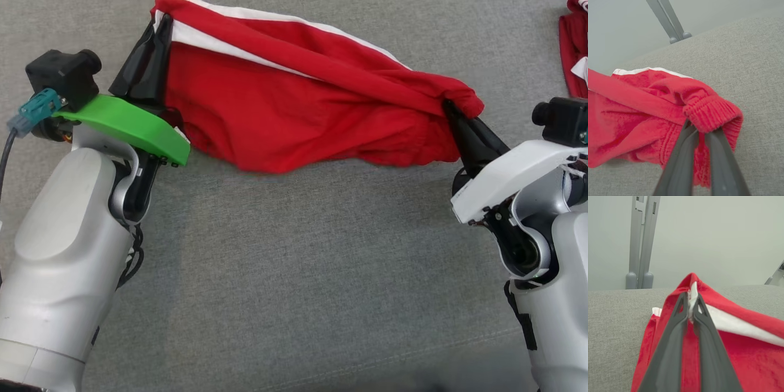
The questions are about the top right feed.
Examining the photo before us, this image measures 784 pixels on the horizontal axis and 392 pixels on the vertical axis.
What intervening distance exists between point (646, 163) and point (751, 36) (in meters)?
0.258

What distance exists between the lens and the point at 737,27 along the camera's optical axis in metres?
0.259

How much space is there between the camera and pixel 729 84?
0.186 metres

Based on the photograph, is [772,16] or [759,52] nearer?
[759,52]

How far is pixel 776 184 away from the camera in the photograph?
11.1 centimetres

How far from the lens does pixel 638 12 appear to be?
550 millimetres

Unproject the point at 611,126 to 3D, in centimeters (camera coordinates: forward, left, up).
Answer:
(16.9, 9.0, -3.4)

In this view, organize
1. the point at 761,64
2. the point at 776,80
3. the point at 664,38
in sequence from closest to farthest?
1. the point at 776,80
2. the point at 761,64
3. the point at 664,38

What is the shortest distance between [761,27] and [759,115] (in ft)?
0.575

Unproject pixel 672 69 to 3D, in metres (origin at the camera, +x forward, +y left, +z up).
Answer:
(0.261, 0.026, 0.055)

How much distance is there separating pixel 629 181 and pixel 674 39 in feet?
1.953

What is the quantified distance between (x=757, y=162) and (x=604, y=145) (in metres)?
0.178

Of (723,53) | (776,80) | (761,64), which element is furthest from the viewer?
(723,53)

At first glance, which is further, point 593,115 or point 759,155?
point 593,115

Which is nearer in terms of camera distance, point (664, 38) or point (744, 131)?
point (744, 131)

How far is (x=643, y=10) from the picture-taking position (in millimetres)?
541

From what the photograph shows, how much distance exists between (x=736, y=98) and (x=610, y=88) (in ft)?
0.494

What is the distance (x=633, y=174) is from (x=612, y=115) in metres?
0.081

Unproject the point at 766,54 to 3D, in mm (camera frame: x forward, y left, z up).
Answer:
(187, -119, 64)

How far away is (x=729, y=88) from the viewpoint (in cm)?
18.3

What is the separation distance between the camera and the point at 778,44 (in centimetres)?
18.9

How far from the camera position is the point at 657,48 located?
2.238 ft

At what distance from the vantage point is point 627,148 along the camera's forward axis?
14.7cm
